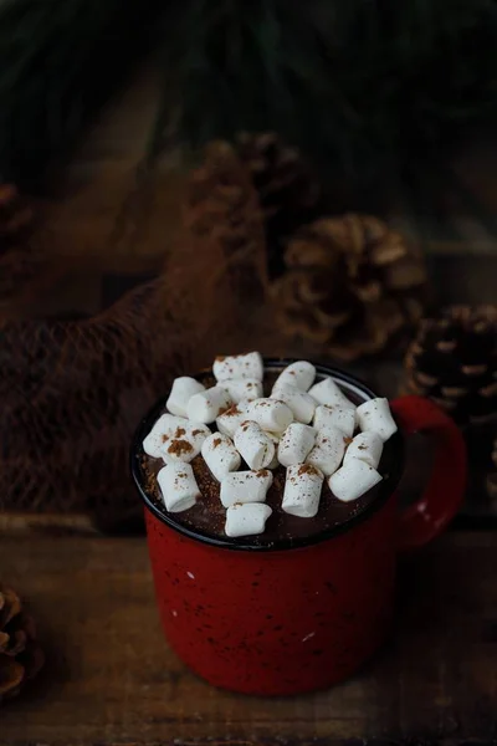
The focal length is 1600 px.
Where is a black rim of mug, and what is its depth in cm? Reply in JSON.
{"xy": [285, 541], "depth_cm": 47.9}
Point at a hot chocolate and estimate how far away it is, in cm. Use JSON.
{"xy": [267, 453], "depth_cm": 49.8}
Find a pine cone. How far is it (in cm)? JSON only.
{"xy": [349, 285], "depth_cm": 65.1}
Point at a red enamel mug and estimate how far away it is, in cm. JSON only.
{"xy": [301, 577], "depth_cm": 49.5}
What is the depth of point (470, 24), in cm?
68.9
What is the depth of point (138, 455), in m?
0.513
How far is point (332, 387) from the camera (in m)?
0.522
